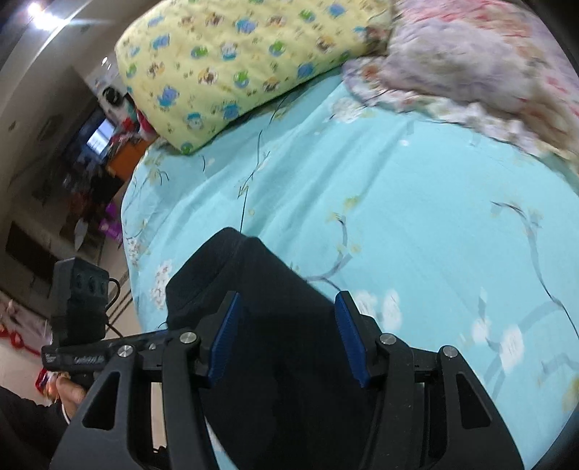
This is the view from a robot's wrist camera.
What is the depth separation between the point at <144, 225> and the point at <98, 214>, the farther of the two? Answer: 159.1 centimeters
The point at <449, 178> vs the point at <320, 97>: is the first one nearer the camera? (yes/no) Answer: yes
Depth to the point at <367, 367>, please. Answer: 6.3 centimeters
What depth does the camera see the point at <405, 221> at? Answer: 16.7 centimeters
